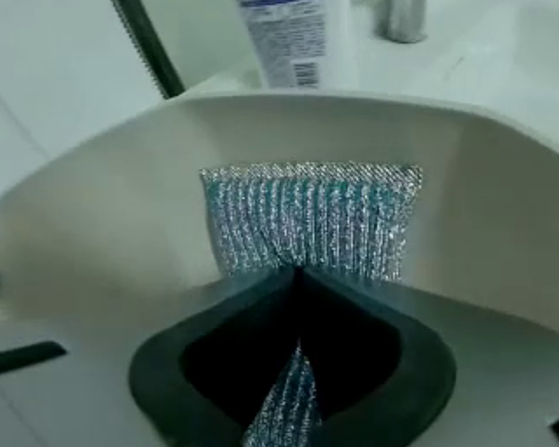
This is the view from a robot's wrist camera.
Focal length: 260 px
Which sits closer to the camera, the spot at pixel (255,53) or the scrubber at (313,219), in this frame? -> the scrubber at (313,219)
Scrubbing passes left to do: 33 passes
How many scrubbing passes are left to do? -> There are 33 passes left to do.
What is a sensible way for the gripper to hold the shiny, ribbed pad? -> Pinch it firmly between the fingertips, since it looks soft and can bunch up without harm.
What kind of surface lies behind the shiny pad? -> A smooth, pale, curved surface
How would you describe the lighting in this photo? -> The lighting is rather dim, with a cool, slightly greenish tint.
